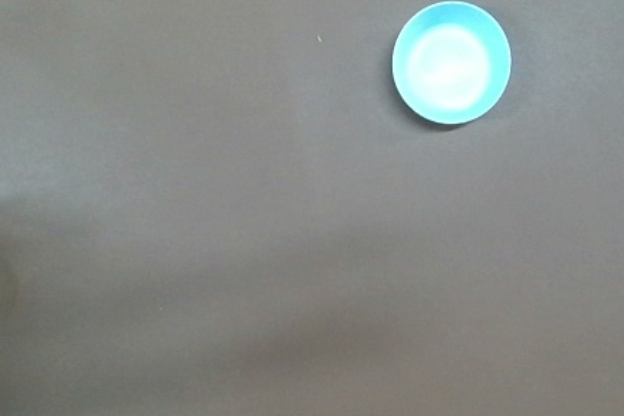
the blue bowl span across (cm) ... 12
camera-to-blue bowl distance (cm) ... 60
